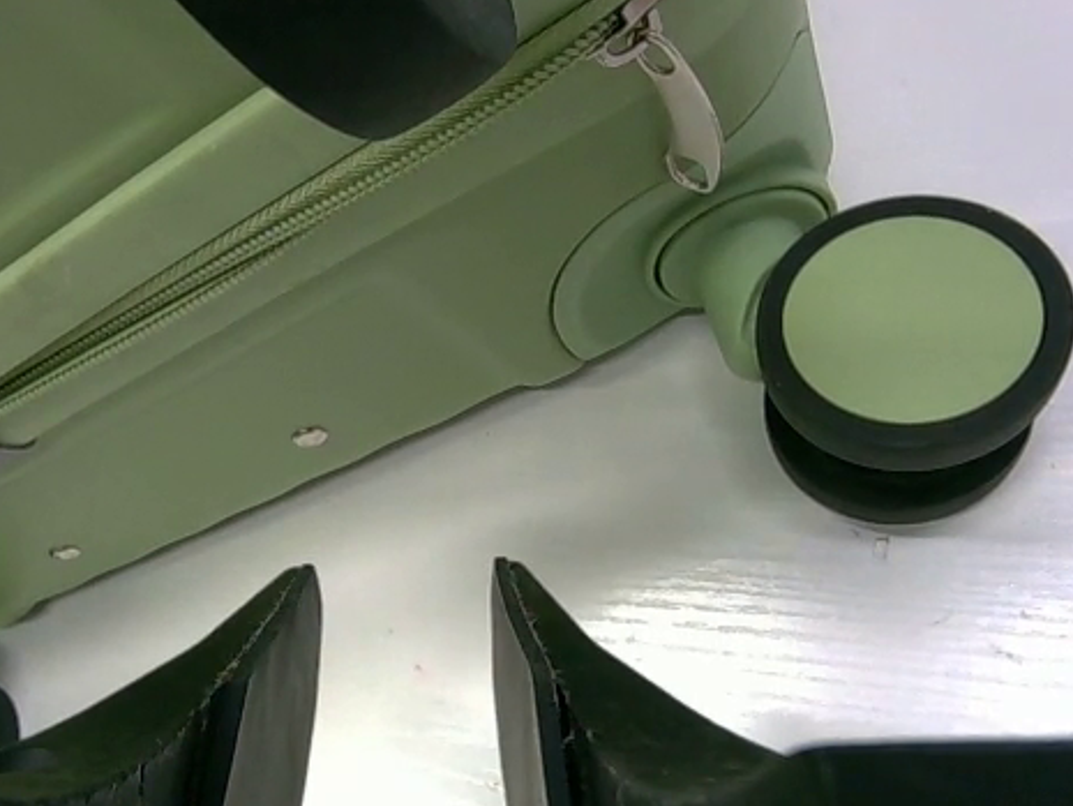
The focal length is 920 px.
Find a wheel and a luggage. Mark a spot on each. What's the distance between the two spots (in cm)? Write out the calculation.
Wheel: pixel (917, 326), depth ≈ 16.7 cm
Luggage: pixel (54, 296), depth ≈ 16.1 cm
Offset across the image ≈ 15.6 cm
Depth offset = 16.7 - 16.1 = 0.6 cm
Straight-line distance = √(offset across the image² + depth offset²) = √(15.6² + 0.6²) = 15.6 cm
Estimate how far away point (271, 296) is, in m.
0.178
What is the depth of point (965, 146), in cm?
22.2
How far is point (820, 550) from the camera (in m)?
0.211
